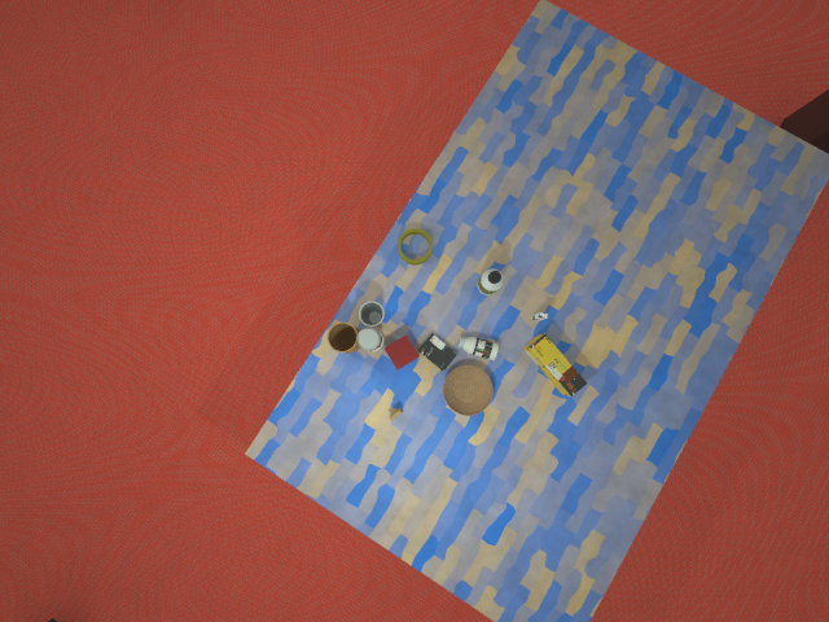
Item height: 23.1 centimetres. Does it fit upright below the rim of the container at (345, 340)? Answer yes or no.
no
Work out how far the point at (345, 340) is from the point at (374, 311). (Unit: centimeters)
10.6
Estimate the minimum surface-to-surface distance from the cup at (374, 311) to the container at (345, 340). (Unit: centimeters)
1.9
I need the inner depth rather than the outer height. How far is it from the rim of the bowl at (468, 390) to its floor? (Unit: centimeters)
3.6
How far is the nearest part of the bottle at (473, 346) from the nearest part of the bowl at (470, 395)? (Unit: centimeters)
2.9
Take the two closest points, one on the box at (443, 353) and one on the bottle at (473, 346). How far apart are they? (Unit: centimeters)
1.3
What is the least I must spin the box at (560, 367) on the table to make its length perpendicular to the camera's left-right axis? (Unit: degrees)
34
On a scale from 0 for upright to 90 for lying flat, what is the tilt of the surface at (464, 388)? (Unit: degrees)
90
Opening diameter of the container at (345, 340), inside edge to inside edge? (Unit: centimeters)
6.5
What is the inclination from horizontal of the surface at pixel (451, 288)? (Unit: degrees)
0
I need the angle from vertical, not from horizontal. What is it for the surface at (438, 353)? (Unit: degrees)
90
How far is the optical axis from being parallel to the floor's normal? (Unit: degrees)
7
